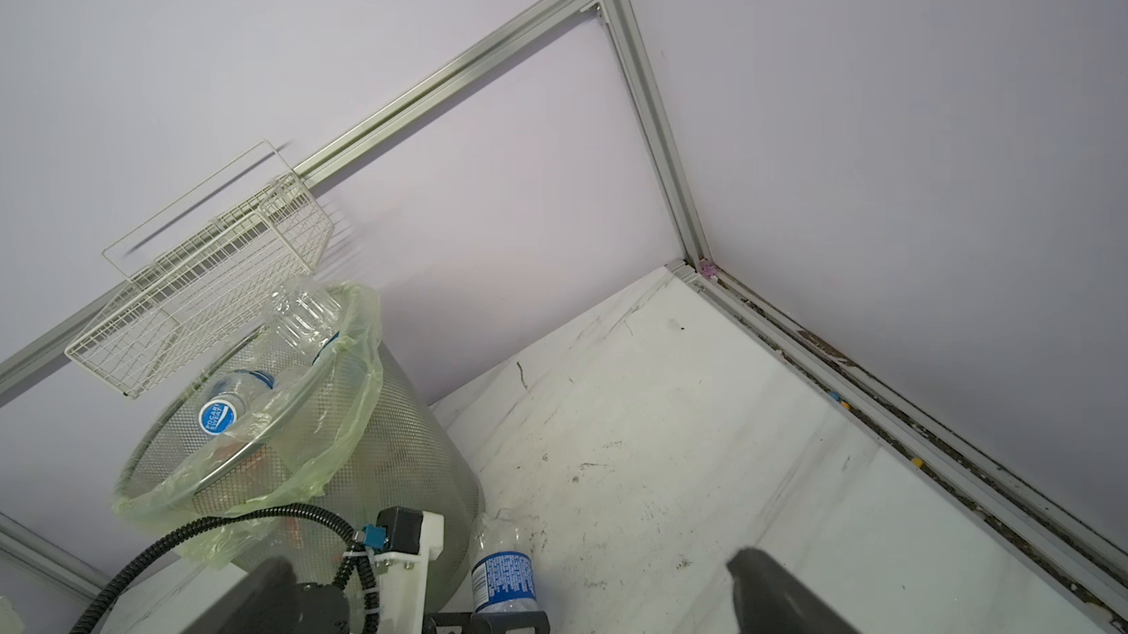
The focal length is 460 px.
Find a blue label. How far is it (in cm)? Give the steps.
Location: (504, 571)
Endpoints: (472, 585), (532, 572)
Apparent size = sqrt((532 - 472)**2 + (585 - 572)**2) = 61 px
Physical size ~ 5.7 cm
Depth = focal length * physical size / apparent size = 460 * 5.7 / 61 = 43.0 cm
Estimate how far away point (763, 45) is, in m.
0.393
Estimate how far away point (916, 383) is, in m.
0.429
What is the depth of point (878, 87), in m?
0.313
